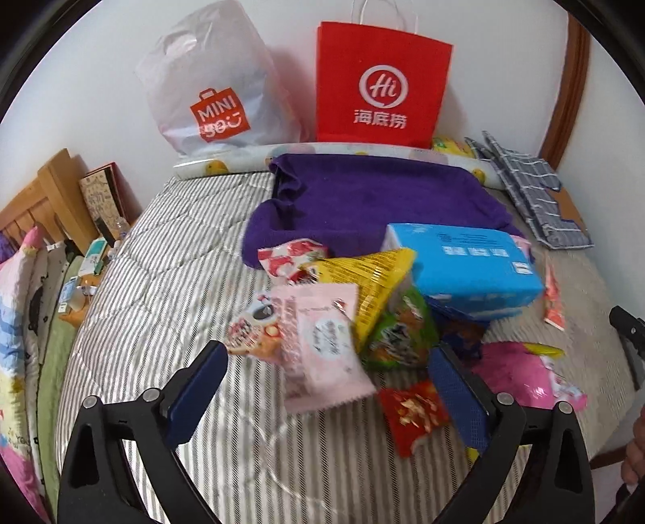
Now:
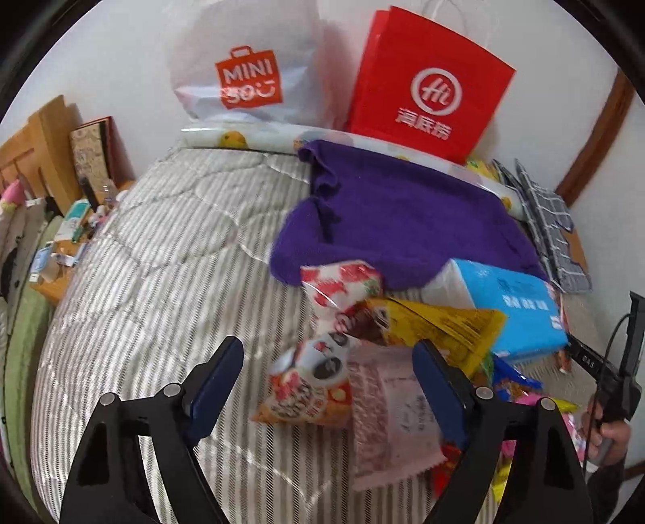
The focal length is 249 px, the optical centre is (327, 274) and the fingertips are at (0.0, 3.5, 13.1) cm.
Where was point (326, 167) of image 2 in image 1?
[290, 175]
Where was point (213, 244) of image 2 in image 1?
[203, 249]
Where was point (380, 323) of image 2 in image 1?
[313, 279]
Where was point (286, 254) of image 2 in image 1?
[249, 244]
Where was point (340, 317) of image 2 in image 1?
[288, 282]
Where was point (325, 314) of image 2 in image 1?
[278, 282]
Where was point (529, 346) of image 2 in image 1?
[479, 290]
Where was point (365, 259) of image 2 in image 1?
[311, 237]
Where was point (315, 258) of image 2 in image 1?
[270, 243]
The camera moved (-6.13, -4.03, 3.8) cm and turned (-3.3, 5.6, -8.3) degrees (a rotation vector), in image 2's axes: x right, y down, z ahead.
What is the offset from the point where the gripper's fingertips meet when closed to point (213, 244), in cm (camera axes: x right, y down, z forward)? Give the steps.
Same point in image 1: (203, 249)
Lens distortion: too large to triangulate
Depth by eye ~ 21.2 cm
Right of the camera ~ -10.6 cm
Down from the camera ~ -2.8 cm
Offset = (right, down, depth) - fingertips = (-10.6, -2.8, 21.2) - (0.0, 3.5, 13.1) = (-10.6, -6.3, 8.1) cm
Would the fingertips close on that exact spot? no
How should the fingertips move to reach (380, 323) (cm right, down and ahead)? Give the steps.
Same point in image 1: (313, 279)
Lens distortion: small
With the camera's turn undone = (313, 279) rotated by (3.3, -5.6, 8.3) degrees = (289, 261)
Parallax in x = 289 - 380 = -91 px
Pixels from centre = 289 - 327 = -38 px
Depth = (focal length * move right - pixels from centre * move ahead) / parallax = (249 * (-6.13) - (-38) * 3.8) / (-91) = (-1526.37 - (-144.4)) / (-91) = -1381.97 / (-91) = 15.2 cm
Right of the camera ~ 3.4 cm
Down from the camera ~ 3.1 cm
Offset = (right, down, depth) - fingertips = (3.4, 3.1, 15.2) - (0.0, 3.5, 13.1) = (3.4, -0.4, 2.1) cm
Would the fingertips close on that exact spot? no
